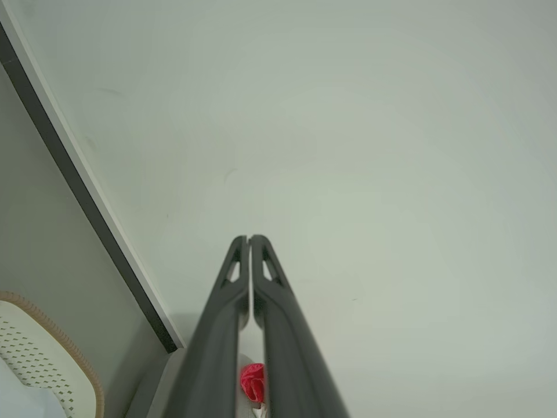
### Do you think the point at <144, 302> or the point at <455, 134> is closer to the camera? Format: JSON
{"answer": "point at <455, 134>"}

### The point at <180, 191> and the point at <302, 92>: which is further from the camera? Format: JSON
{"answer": "point at <180, 191>"}

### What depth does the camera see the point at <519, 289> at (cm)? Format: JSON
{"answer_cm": 74}

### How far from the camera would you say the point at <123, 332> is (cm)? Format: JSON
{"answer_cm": 68}

